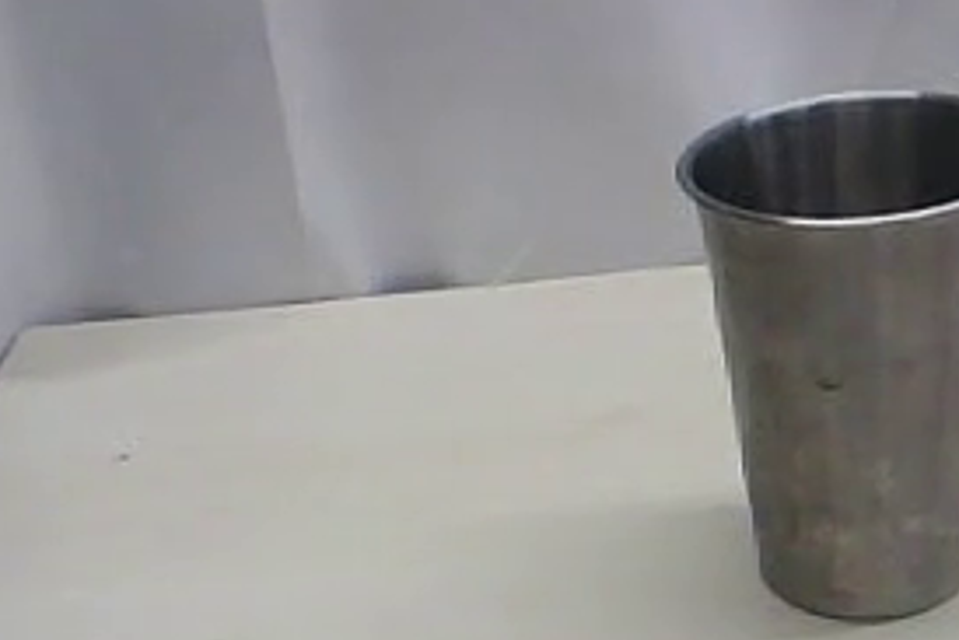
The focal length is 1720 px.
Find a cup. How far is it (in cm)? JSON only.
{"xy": [862, 358], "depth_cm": 42.1}
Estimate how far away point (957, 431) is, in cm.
44.6
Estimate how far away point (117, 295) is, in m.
0.70
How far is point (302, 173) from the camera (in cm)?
68.0
